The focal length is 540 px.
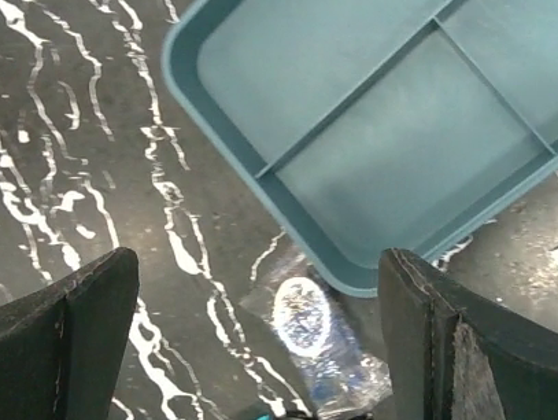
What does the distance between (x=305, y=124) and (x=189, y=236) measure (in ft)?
0.29

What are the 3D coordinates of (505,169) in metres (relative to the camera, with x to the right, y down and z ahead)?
(0.101, -0.018, 0.240)

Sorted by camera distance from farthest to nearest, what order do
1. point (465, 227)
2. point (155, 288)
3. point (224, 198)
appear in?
point (155, 288)
point (224, 198)
point (465, 227)

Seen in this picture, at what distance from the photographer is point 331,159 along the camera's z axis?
10.36 inches

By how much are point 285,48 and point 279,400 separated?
18.5cm

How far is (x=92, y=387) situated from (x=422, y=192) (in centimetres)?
18.1

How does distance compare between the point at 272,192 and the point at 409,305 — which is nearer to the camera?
the point at 409,305

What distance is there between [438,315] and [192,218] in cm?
21.1

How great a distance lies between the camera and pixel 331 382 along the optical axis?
26.3cm

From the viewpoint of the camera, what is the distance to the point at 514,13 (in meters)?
0.23

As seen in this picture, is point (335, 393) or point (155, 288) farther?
point (155, 288)

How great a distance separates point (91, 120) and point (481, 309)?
25.9cm

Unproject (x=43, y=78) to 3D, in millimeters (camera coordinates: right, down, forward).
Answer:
(-135, -75, 308)

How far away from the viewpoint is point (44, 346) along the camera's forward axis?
89 mm

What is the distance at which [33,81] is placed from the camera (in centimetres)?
31.0

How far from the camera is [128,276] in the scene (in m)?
0.14

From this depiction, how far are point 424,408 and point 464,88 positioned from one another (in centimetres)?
17.2

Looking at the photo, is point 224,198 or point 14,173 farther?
point 14,173

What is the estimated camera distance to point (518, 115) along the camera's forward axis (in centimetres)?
22.2

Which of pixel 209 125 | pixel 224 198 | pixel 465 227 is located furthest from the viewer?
pixel 224 198

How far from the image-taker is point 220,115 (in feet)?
0.89

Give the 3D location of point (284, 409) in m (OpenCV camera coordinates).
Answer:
(0.003, 0.109, 0.296)

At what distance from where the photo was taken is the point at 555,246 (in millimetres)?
240
